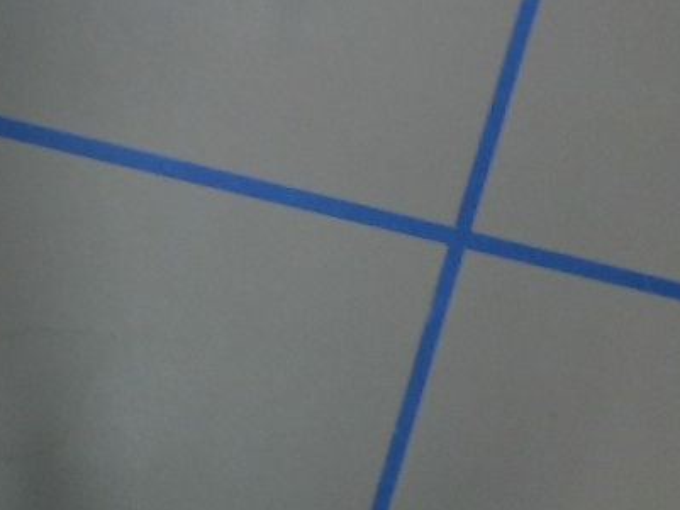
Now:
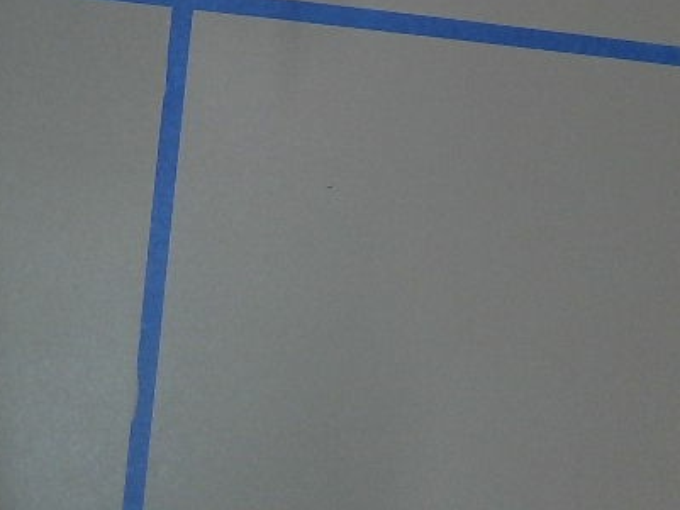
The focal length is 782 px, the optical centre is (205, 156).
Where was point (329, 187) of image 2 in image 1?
[555, 421]
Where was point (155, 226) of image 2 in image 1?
[400, 437]
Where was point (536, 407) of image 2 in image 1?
out of view
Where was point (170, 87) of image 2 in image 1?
[435, 316]
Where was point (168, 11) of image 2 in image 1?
[445, 247]
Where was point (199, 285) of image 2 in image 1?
[429, 494]
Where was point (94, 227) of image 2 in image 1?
[348, 432]
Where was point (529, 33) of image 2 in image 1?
out of view
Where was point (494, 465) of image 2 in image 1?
out of view
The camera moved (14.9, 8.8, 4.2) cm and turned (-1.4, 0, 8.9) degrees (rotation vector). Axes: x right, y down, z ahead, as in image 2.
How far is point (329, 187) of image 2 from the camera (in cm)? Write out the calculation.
Match in image 1: (555, 421)
Lens distortion: small
Corrected for the turn = (555, 421) rotated by (1.4, 0, -8.9) degrees = (588, 343)
Parallax in x = 588 − 329 = 259 px
Pixels from centre = 588 − 205 = 383 px
Depth = (focal length × move right − pixels from centre × move ahead) ÷ parallax = (782 × 14.9 − 383 × 4.2) ÷ 259 = (11651.8 − 1608.6) ÷ 259 = 10043.2 ÷ 259 = 38.8 cm
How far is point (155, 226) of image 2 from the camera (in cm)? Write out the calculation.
Match in image 1: (400, 437)
Lens distortion: small
Corrected for the turn = (400, 437) rotated by (1.4, 0, -8.9) degrees = (438, 383)
Parallax in x = 438 − 155 = 283 px
Pixels from centre = 438 − 205 = 233 px
Depth = (focal length × move right − pixels from centre × move ahead) ÷ parallax = (782 × 14.9 − 233 × 4.2) ÷ 283 = (11651.8 − 978.6) ÷ 283 = 10673.2 ÷ 283 = 37.7 cm
